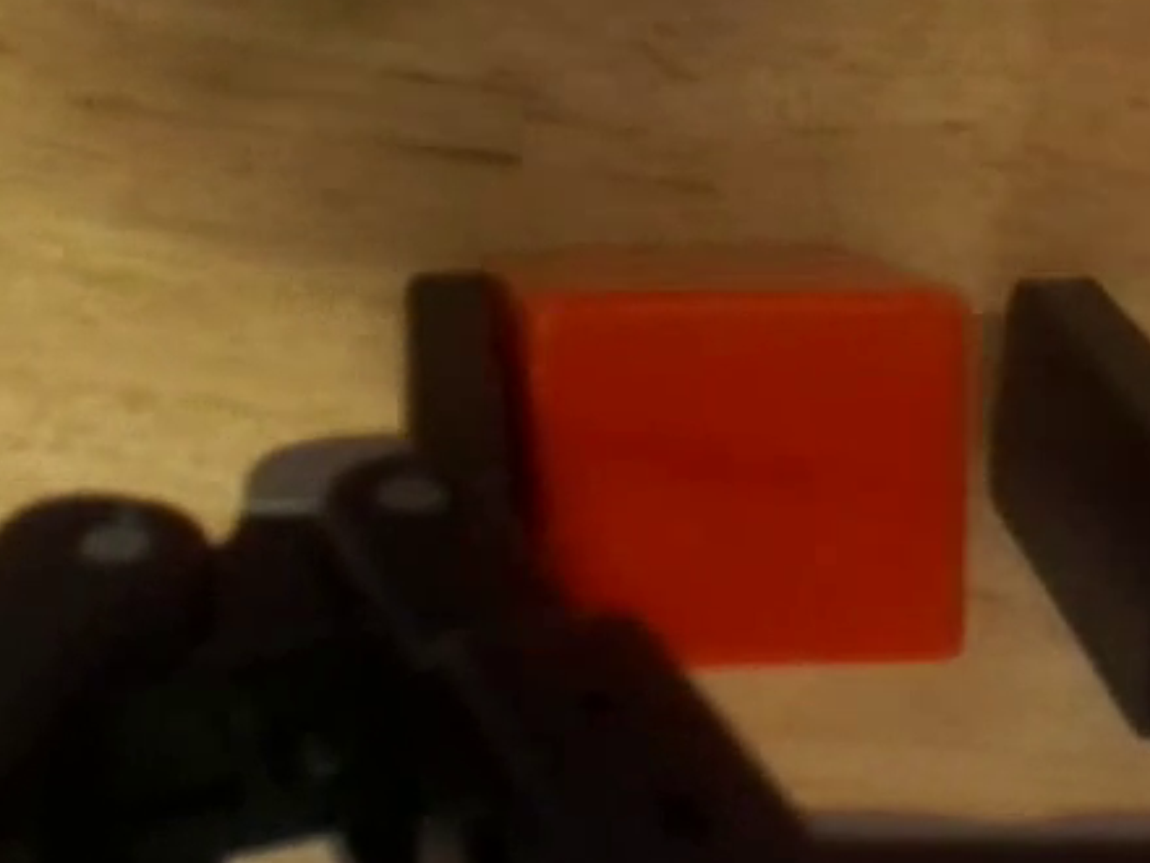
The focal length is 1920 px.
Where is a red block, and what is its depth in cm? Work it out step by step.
Pixel: (751, 466)
Edges: (739, 268), (743, 666)
Apparent span = √((743 - 739)² + (666 - 268)²) = 398 px
Actual span ≈ 3.0 cm
Depth = focal length × actual span / apparent span = 1920 × 3.0 / 398 = 14.5 cm
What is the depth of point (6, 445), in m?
0.170
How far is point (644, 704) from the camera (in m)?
0.096
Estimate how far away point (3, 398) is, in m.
0.170
